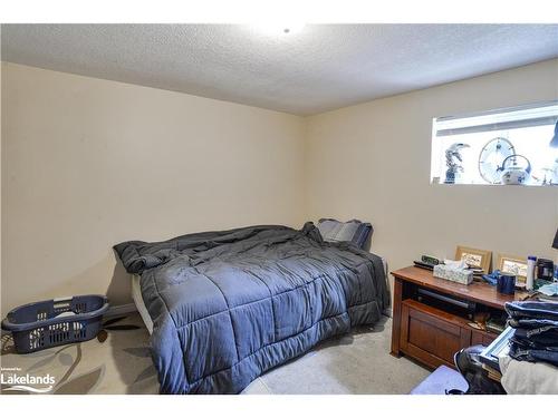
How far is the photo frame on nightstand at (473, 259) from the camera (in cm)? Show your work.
Opposite edges: (455, 256), (491, 262)
Physical size: about 28.9 cm
Size in pixels = sqrt((491 - 455)^2 + (262 - 256)^2) = 36 px
Focal length: about 280 px
Distance = focal length * physical size / size in pixels = 280 * 28.9 / 36 = 224.8 cm
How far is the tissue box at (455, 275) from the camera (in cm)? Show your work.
Opposite edges: (433, 270), (473, 278)
Physical size: about 28.5 cm
Size in pixels = sqrt((473 - 433)^2 + (278 - 270)^2) = 41 px
Distance = focal length * physical size / size in pixels = 280 * 28.5 / 41 = 194.6 cm
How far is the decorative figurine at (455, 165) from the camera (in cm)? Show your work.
Opposite edges: (459, 142), (447, 183)
Physical size: about 36.9 cm
Size in pixels = sqrt((459 - 447)^2 + (183 - 142)^2) = 43 px
Distance = focal length * physical size / size in pixels = 280 * 36.9 / 43 = 240.3 cm
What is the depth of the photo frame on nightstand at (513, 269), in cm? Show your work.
Opposite edges: (517, 256), (517, 287)
Physical size: about 21.4 cm
Size in pixels = 287 - 256 = 31 px
Distance = focal length * physical size / size in pixels = 280 * 21.4 / 31 = 193.3 cm
